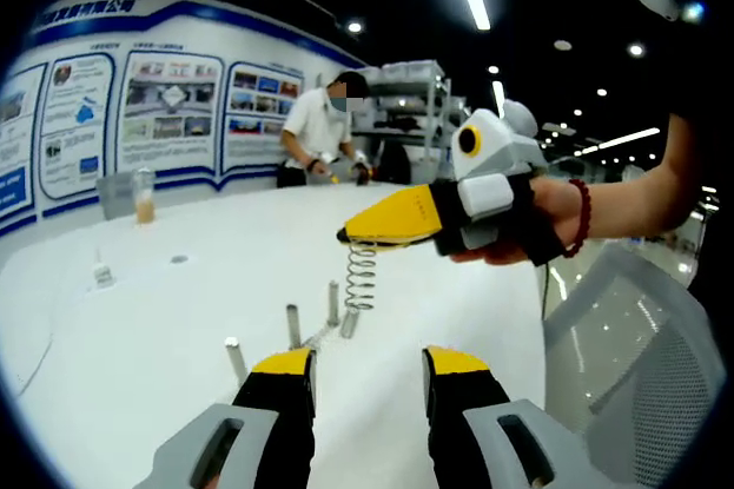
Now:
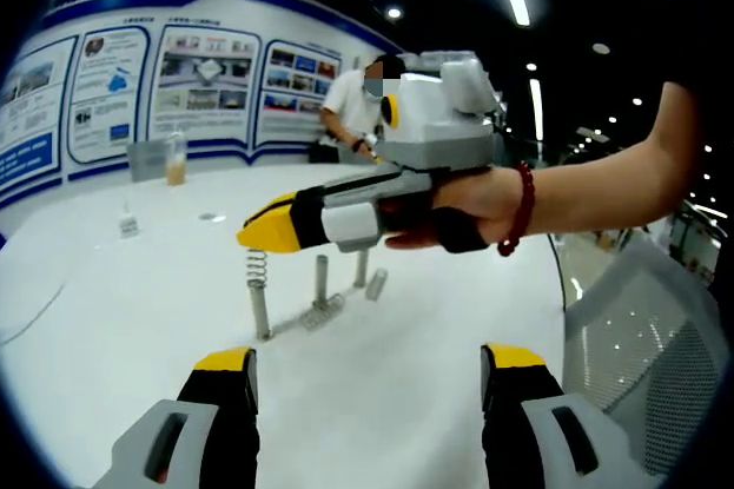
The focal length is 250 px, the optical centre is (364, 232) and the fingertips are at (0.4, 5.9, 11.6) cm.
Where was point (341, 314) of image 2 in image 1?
[318, 354]
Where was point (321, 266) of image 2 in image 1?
[291, 314]
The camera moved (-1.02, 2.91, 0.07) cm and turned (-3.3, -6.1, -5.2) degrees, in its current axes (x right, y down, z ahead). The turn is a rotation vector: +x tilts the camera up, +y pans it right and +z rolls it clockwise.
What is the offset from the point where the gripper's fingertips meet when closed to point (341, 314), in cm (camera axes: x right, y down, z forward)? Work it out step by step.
Same point in image 1: (318, 354)
Lens distortion: too large to triangulate
Estimated depth ~ 24.5 cm
Right of the camera ~ -2.4 cm
Down from the camera ~ 8.4 cm
From the fingertips = (right, down, depth) - fingertips = (-2.4, 8.4, 24.5) - (0.4, 5.9, 11.6) = (-2.8, 2.5, 12.9) cm
Between the fingers? no
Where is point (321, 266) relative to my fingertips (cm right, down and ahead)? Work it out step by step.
Same point in image 1: (291, 314)
Lens distortion: too large to triangulate
Estimated depth ~ 23.0 cm
Right of the camera = (x - centre x) * depth / focal length = (321 - 364) * 23.0 / 250 = -4.0 cm
Down from the camera = (y - centre y) * depth / focal length = (266 - 232) * 23.0 / 250 = 3.1 cm
From the fingertips = (right, down, depth) - fingertips = (-4.0, 3.1, 23.0) - (0.4, 5.9, 11.6) = (-4.4, -2.8, 11.4) cm
Between the fingers? no
